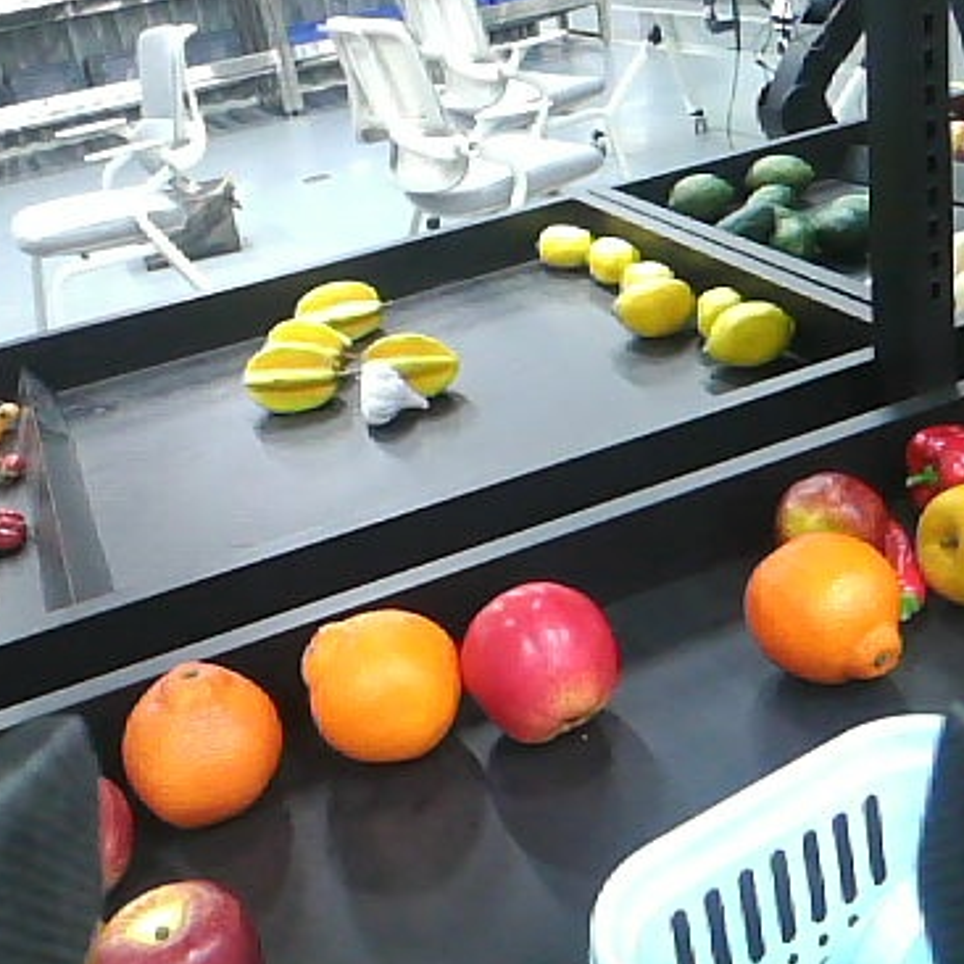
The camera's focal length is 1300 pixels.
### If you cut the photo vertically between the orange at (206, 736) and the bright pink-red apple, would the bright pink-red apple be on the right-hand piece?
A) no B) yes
B)

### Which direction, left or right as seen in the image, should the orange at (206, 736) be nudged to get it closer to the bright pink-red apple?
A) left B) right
B)

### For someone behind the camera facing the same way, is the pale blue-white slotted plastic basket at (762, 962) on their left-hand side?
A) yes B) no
B)

